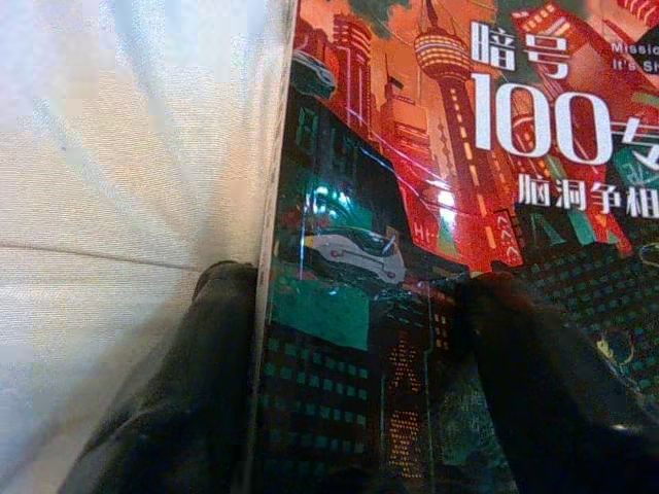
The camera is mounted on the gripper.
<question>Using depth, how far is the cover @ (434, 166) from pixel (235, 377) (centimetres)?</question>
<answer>About 7.1 cm, straight-line.</answer>
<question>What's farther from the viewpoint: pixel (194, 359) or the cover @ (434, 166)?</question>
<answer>The cover @ (434, 166), by depth.</answer>
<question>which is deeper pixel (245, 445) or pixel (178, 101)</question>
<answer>Pixel (178, 101) is the farther one.</answer>
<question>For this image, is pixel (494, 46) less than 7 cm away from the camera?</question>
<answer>no</answer>
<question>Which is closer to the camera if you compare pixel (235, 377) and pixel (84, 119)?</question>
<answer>It's pixel (235, 377).</answer>
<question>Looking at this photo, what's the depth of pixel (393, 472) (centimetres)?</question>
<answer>I'd say 8.0 cm.</answer>
